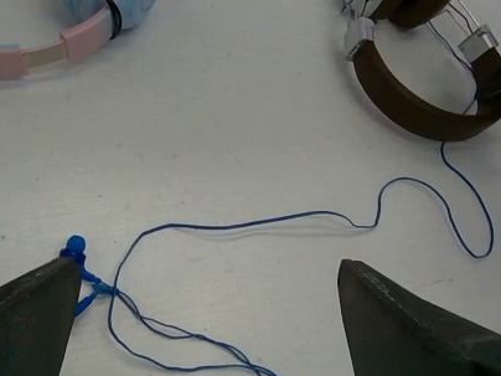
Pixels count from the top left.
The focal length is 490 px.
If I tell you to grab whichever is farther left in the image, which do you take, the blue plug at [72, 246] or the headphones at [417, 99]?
The blue plug.
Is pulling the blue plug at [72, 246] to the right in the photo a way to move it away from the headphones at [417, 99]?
No.
